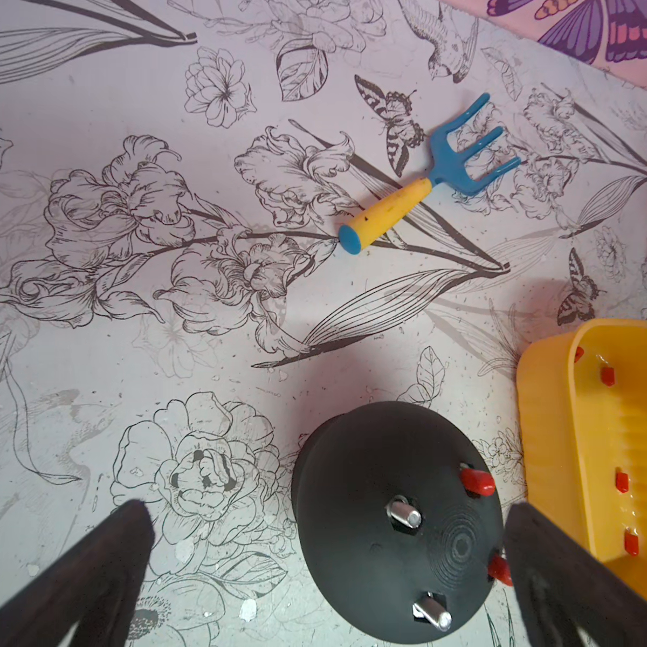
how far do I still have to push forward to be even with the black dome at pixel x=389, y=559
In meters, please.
around 0.038 meters

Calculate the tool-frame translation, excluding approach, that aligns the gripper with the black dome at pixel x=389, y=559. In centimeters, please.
2.7 centimeters to the right and 7.8 centimeters down

